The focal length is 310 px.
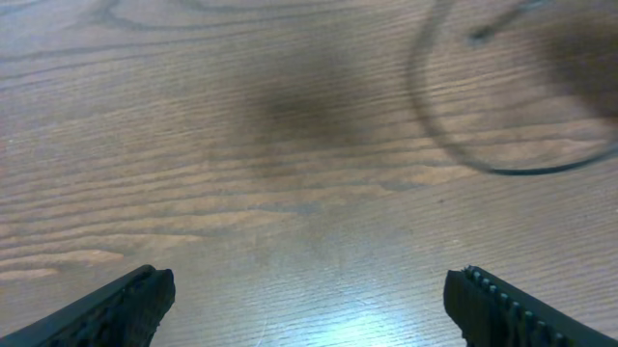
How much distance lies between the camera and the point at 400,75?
0.985 feet

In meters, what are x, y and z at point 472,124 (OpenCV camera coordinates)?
(0.149, -0.046, 0.289)

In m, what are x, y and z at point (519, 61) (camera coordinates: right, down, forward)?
(0.199, -0.109, 0.298)

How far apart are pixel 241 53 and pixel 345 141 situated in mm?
136

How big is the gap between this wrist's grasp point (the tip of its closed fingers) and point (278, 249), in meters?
0.18

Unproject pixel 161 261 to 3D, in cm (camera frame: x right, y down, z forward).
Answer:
(-13.3, 7.8, 27.7)

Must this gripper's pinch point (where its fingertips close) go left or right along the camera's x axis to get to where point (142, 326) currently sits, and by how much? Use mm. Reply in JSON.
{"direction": "left", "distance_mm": 43}

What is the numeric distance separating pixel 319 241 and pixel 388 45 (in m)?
0.20

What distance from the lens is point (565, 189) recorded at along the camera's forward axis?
0.901 feet

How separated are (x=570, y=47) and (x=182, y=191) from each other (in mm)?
393

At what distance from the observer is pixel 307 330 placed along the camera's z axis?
262 mm

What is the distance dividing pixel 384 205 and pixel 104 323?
23.9 cm

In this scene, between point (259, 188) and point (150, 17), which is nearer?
point (259, 188)

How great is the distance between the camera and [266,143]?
29.3 cm

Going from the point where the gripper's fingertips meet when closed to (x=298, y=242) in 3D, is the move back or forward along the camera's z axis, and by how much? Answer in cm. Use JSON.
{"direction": "forward", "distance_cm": 18.1}

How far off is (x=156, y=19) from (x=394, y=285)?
0.35 meters

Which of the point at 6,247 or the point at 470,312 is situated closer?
the point at 470,312

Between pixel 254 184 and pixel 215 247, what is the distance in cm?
6.5

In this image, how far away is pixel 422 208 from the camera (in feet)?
0.91

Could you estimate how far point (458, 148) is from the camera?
28.5 centimetres

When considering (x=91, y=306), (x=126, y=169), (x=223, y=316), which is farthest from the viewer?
(x=126, y=169)

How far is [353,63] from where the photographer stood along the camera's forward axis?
0.999 ft

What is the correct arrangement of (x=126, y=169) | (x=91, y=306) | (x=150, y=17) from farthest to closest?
(x=150, y=17)
(x=126, y=169)
(x=91, y=306)

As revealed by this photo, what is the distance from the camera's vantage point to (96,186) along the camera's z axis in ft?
0.96

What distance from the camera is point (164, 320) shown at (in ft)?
0.88

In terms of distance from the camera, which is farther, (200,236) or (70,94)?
(70,94)

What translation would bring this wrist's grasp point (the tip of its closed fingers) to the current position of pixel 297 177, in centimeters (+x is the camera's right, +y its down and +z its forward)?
(-1.1, -3.0, 19.1)
